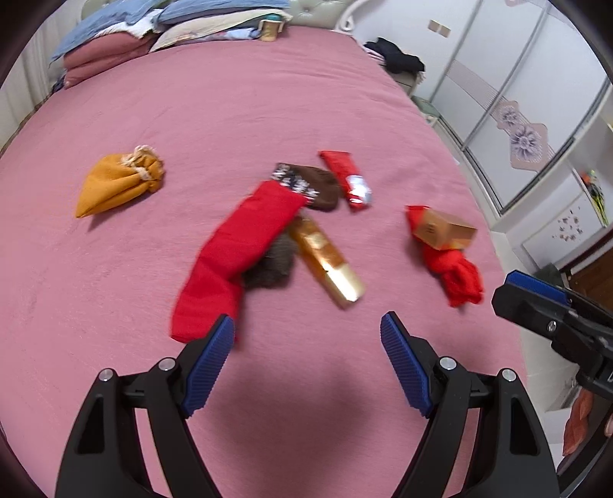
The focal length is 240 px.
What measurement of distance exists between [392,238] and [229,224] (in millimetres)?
201

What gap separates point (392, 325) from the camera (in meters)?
0.101

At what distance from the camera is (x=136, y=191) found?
0.242m

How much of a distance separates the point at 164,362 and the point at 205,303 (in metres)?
0.091

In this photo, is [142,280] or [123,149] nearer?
[142,280]

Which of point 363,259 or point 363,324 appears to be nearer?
point 363,324

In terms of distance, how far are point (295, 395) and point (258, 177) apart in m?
0.266

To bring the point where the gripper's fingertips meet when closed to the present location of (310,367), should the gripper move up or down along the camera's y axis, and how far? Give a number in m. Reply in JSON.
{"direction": "down", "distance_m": 0.071}

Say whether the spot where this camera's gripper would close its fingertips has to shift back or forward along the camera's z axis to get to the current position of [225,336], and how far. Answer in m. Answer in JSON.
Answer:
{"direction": "back", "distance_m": 0.027}

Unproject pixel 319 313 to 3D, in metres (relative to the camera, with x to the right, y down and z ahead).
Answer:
(0.012, 0.058, 0.233)

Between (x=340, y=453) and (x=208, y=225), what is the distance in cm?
28.6

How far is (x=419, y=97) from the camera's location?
1505 mm

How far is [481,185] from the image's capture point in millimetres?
1182

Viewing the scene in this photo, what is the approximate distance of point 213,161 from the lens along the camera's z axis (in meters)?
0.303

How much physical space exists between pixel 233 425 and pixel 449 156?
2.027ft

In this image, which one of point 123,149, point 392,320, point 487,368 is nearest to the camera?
point 392,320

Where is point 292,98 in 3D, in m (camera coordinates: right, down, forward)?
(-0.032, -0.335, 0.420)

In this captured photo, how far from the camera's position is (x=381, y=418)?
0.620ft

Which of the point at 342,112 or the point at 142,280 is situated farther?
the point at 342,112

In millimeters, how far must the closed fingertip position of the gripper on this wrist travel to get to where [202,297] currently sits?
83

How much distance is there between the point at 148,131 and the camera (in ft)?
1.052

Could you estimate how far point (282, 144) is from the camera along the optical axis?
33.9cm

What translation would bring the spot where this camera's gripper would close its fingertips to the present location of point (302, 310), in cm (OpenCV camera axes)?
(-0.5, 2.0, 10.1)

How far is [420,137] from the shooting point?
1.448ft

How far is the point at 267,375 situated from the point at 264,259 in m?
0.109

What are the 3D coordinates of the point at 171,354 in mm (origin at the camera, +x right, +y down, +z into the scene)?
(-132, 96, 187)

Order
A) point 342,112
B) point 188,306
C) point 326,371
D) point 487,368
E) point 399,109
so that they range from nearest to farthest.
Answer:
point 188,306
point 326,371
point 487,368
point 342,112
point 399,109
